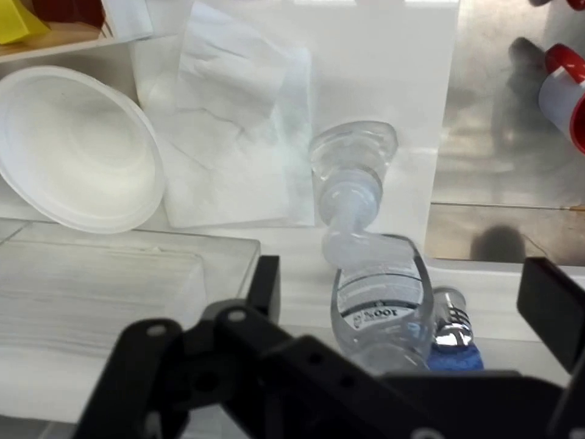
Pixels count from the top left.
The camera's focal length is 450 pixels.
Is the surface at x=375, y=341 at less than 30 inches from the camera? (Y/N)

Y.

Estimate the real-world distance between the surface at x=328, y=83 and the surface at x=212, y=164. Report lengths in inches.

5

What distance separates the surface at x=409, y=276 from the camera in inches?

15

How far do you reckon the surface at x=13, y=98 is from the surface at x=409, y=276 in inches?

14

What depth does the camera see the surface at x=212, y=164 at in inches?

17

Estimate the distance between the camera and the surface at x=13, y=98. Report lengths in inches.

15

I'd like to know which is nearer the camera: the surface at x=269, y=344 or the surface at x=347, y=82.

surface at x=269, y=344

